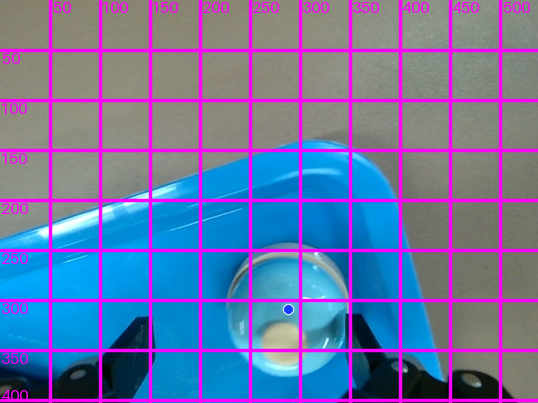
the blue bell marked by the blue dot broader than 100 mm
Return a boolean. false
